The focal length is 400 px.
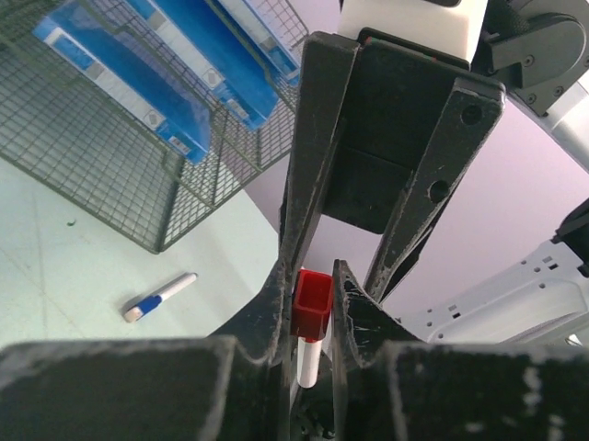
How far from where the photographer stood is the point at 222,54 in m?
0.328

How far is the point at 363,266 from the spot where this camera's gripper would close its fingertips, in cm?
61.7

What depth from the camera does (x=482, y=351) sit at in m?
0.032

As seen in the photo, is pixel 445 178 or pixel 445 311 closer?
pixel 445 178

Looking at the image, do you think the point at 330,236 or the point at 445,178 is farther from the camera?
the point at 330,236

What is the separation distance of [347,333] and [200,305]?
38.0 cm

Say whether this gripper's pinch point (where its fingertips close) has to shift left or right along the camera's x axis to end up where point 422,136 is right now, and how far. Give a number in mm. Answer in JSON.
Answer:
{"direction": "right", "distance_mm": 47}

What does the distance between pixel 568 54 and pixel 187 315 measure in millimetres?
386

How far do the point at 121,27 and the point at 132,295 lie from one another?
0.225 meters

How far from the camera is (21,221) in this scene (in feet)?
1.068

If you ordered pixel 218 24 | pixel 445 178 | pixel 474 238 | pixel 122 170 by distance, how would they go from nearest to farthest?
pixel 445 178 → pixel 218 24 → pixel 122 170 → pixel 474 238

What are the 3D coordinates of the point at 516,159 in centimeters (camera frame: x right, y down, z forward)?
(37.2, -10.3, 63.5)

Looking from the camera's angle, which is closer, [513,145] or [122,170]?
[122,170]

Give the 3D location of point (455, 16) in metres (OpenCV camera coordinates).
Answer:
(0.062, -0.079, 0.149)

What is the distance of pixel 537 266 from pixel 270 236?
1.373ft

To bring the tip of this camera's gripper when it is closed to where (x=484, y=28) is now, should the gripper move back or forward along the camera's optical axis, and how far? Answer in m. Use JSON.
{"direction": "forward", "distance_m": 0.078}

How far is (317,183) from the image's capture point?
0.168 meters

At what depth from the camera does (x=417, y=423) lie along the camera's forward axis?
0.094 ft

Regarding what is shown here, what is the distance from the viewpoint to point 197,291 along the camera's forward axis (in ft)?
1.469

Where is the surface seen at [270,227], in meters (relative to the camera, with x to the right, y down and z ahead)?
(-0.042, 0.012, 0.708)

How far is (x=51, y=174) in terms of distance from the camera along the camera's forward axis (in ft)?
1.226

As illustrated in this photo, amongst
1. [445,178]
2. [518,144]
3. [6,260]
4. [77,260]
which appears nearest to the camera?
[445,178]

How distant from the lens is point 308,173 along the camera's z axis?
0.168 m

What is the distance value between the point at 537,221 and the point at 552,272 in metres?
0.346

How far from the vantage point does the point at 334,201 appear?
210mm

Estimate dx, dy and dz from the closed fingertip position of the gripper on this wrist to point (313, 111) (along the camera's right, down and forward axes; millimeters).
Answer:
(-1, -63, 14)

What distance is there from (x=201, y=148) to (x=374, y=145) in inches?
9.95
